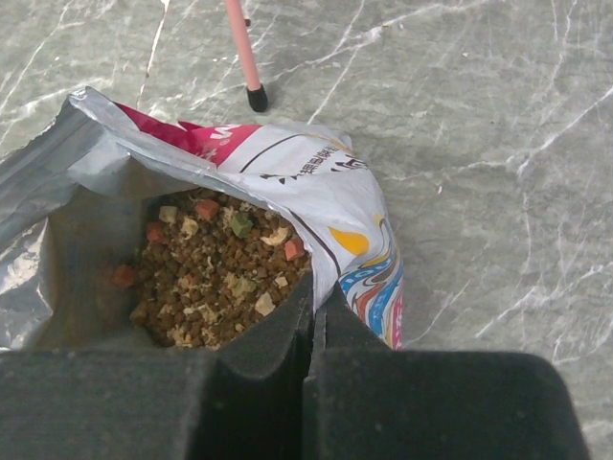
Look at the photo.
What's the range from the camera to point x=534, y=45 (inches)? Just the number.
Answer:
17.2
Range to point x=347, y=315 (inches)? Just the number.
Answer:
3.9
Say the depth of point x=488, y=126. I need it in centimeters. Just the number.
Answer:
43.2
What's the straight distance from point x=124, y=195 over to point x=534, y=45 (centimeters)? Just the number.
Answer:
44.8
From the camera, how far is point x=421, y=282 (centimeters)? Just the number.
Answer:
42.4
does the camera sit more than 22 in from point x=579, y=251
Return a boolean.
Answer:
false
